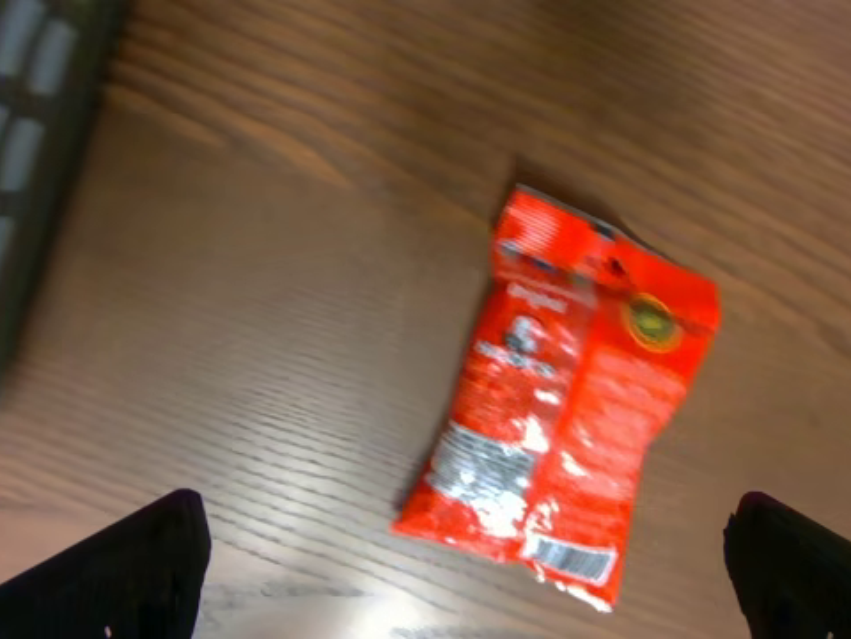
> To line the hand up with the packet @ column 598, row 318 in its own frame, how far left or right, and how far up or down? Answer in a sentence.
Shift 5.9 cm to the right and 3.7 cm down.
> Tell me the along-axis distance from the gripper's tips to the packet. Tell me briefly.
Approx. 15.3 cm.
